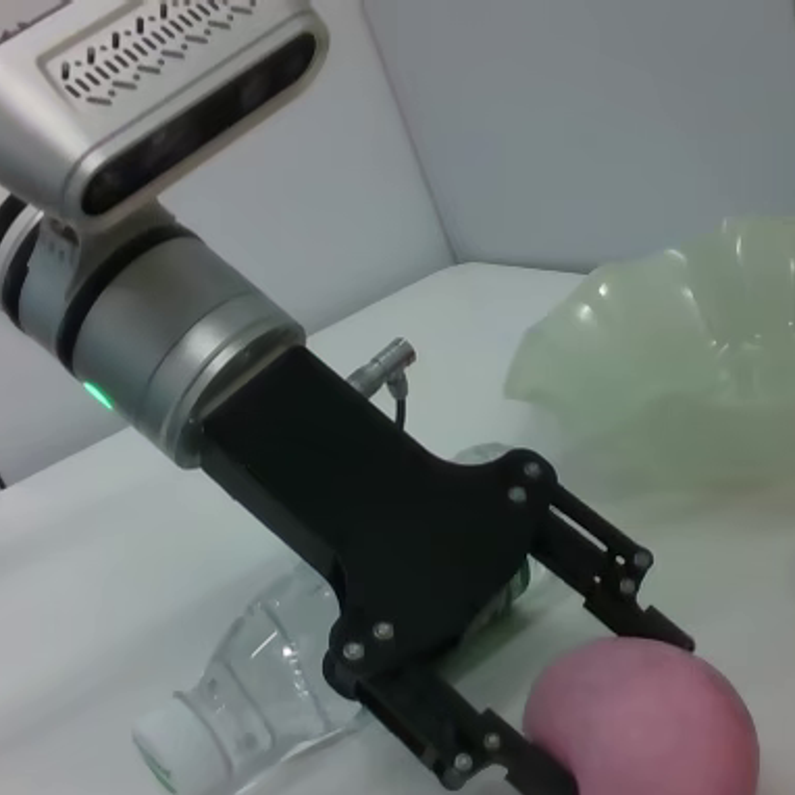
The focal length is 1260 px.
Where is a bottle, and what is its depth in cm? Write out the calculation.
Pixel: (261, 706)
Edges: (218, 646), (295, 757)
Span in the image = sqrt((295 - 218)**2 + (757 - 646)**2) = 135 px
Actual span ~ 4.9 cm
Distance from the camera = focal length * actual span / span in the image = 1260 * 4.9 / 135 = 45.7 cm
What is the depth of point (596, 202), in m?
0.801
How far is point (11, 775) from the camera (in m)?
0.514
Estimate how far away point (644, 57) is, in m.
0.691
